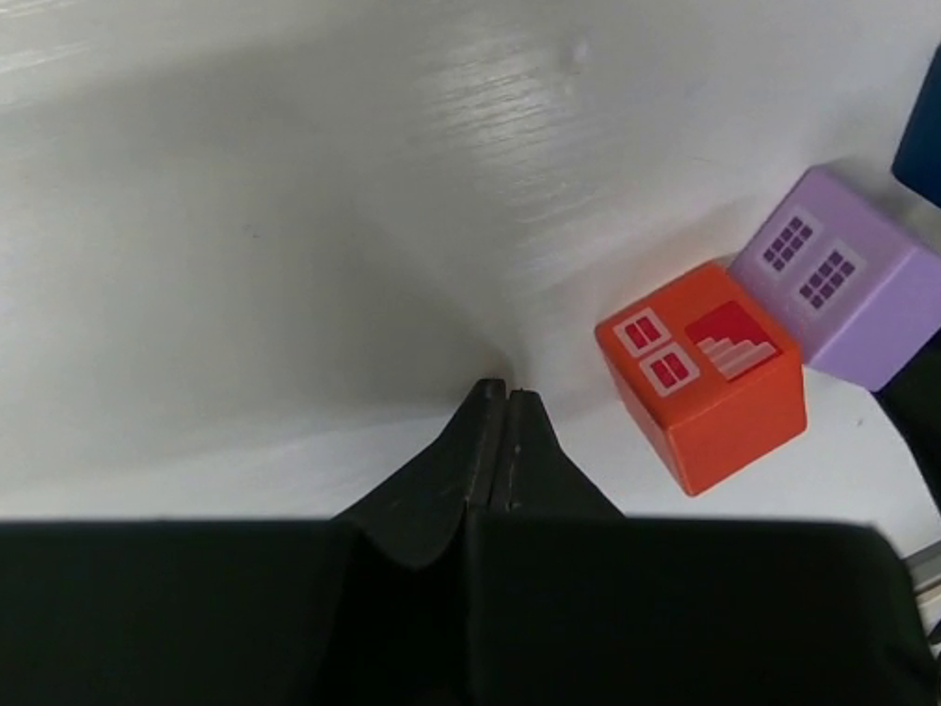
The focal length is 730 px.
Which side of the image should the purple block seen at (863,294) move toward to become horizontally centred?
left
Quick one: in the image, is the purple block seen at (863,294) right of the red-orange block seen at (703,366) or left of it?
right
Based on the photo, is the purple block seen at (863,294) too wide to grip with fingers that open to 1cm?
Yes.
